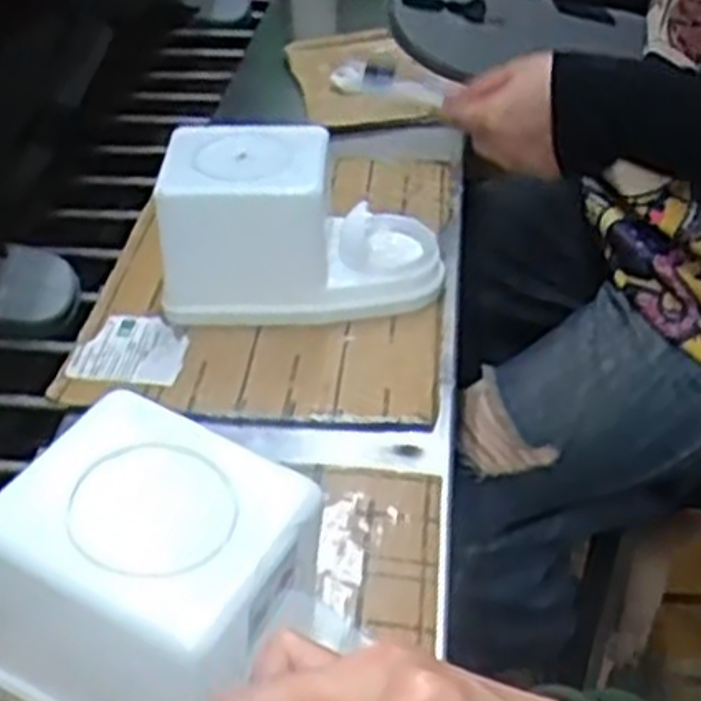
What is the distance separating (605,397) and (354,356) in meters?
0.251

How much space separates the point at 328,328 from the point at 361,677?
0.474 metres

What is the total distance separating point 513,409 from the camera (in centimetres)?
88.0

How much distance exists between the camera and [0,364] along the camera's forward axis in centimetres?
80.0

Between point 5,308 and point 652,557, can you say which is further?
point 652,557

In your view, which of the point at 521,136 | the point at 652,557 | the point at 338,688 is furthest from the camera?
the point at 652,557

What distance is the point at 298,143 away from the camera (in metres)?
0.729

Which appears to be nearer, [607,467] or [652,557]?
[607,467]

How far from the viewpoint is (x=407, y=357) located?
708mm

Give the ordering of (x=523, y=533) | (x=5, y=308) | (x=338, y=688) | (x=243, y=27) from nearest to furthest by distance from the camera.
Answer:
1. (x=338, y=688)
2. (x=5, y=308)
3. (x=523, y=533)
4. (x=243, y=27)

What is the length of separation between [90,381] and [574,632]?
0.634 metres

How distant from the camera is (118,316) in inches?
29.23

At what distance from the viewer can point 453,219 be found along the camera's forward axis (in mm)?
894

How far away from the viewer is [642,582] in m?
1.155

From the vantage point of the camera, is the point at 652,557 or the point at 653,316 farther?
the point at 652,557

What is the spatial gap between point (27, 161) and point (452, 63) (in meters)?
0.396

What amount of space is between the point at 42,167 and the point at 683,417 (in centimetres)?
60.4

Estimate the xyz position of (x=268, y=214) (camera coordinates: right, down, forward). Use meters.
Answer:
(-0.052, -0.086, 0.675)

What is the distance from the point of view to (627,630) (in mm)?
1186

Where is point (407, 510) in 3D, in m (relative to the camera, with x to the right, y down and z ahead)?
(0.031, 0.086, 0.590)

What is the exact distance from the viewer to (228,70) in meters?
1.227

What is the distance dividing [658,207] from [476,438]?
23.8 cm

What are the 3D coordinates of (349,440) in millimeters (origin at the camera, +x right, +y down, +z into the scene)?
(-1, 53, 638)
